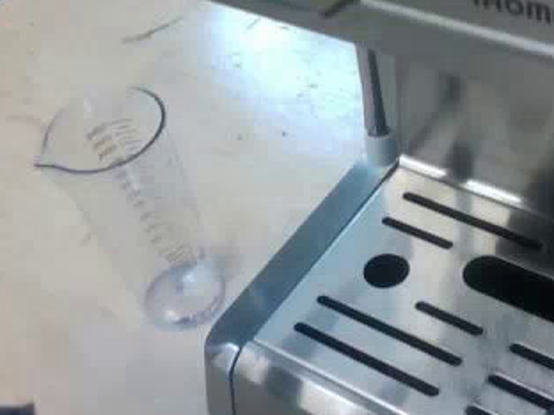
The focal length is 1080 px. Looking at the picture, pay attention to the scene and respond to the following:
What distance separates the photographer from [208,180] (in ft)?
1.899

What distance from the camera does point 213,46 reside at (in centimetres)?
65.7

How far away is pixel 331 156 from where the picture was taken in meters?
0.570

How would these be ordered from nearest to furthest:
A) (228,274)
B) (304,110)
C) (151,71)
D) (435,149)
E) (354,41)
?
(354,41) → (435,149) → (228,274) → (304,110) → (151,71)

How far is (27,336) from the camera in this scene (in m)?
0.531

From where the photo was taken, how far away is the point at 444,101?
432 mm

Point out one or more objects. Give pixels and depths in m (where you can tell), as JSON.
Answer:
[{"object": "drip tray", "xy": [297, 383], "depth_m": 0.409}, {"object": "clear measuring glass", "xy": [141, 215]}]

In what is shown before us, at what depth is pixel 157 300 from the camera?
504 millimetres

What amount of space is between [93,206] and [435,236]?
0.141 m

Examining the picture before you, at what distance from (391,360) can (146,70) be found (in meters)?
0.312

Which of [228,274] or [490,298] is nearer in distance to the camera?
[490,298]

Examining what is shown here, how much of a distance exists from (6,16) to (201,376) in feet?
1.129

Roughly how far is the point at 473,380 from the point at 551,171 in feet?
0.297

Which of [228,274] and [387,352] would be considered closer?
[387,352]

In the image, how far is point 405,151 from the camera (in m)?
0.471

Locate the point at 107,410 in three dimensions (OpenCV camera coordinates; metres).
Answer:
(-0.076, 0.091, 0.490)

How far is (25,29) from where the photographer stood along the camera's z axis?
2.339 feet

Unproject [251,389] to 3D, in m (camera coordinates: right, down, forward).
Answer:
(-0.010, 0.071, 0.419)
